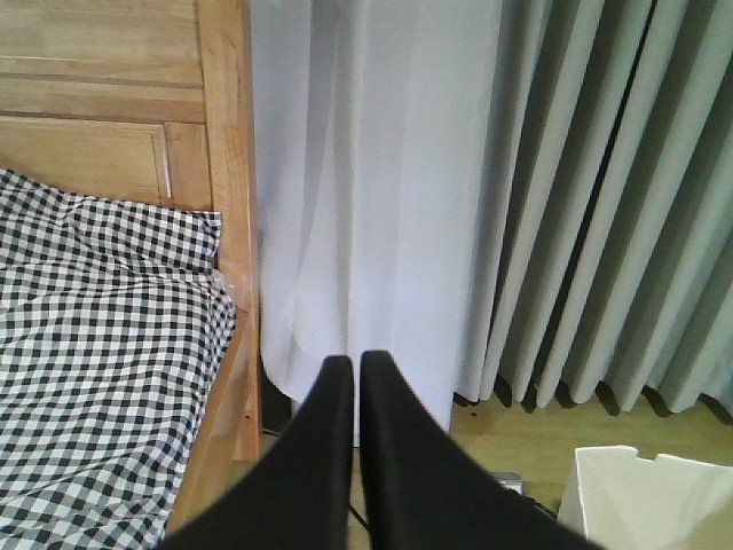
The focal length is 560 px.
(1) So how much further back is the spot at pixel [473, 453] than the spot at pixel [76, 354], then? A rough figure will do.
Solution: 0.6 m
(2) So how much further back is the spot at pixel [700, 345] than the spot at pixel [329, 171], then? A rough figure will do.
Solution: 0.3 m
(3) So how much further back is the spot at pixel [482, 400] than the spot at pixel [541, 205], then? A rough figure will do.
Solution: 0.3 m
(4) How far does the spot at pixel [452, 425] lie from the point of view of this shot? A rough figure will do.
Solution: 1.4 m
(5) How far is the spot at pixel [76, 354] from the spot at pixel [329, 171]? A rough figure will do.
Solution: 0.5 m
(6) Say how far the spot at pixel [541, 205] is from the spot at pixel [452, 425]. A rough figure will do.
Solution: 0.6 m
